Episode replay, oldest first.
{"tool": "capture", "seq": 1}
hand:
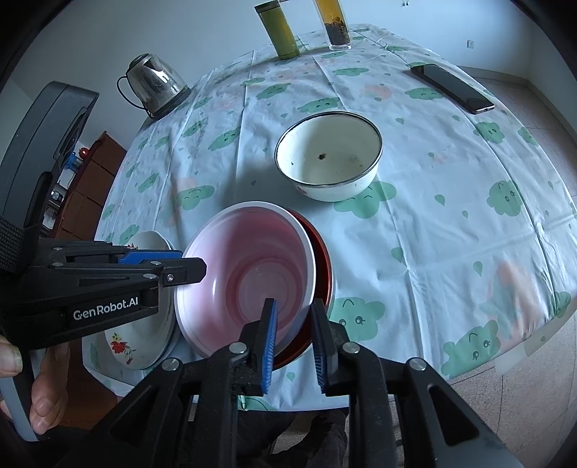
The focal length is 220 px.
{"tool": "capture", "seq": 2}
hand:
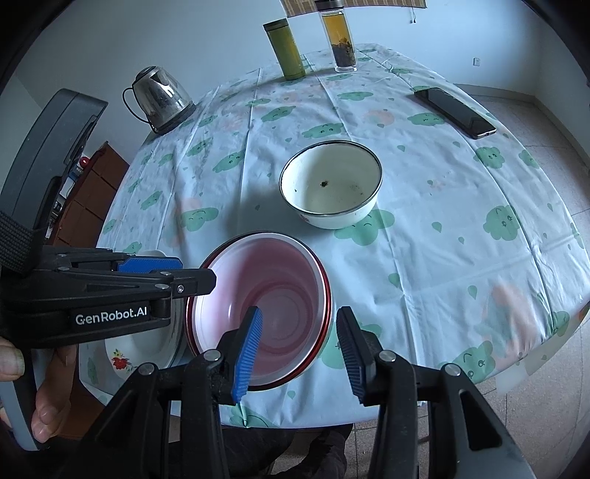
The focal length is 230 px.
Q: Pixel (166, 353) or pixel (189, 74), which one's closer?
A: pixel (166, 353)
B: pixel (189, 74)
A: A
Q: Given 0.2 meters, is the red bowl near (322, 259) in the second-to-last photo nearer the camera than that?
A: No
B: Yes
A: B
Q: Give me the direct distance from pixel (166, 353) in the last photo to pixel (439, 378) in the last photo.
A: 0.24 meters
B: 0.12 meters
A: A
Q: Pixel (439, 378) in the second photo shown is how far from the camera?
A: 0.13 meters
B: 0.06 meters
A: B
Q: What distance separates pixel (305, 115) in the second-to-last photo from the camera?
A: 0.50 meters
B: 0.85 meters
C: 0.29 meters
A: C
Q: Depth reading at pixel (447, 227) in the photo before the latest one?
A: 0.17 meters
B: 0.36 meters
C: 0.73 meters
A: A
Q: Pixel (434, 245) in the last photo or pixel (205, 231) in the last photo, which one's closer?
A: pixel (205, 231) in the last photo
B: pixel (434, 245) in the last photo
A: B
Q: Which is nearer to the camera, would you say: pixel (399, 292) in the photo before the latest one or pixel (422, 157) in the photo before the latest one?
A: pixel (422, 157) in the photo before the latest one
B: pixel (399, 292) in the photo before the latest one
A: B
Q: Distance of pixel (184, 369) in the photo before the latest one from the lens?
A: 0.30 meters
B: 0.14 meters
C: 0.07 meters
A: C
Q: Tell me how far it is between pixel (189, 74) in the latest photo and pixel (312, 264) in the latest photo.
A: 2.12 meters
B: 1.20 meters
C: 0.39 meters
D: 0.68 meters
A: A
